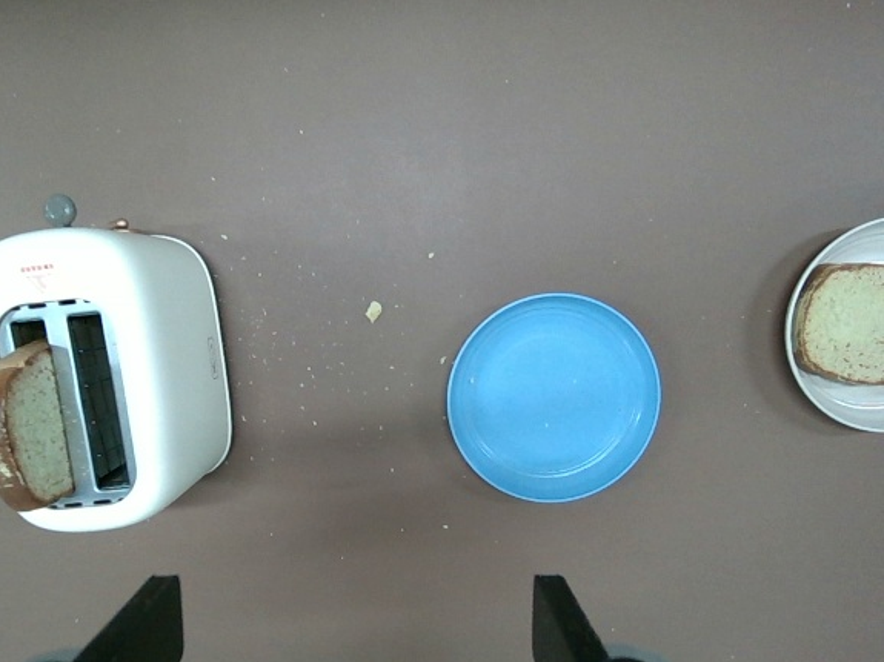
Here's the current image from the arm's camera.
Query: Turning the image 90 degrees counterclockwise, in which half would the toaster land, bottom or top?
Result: bottom
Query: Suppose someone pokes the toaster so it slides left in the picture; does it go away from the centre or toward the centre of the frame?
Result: away from the centre
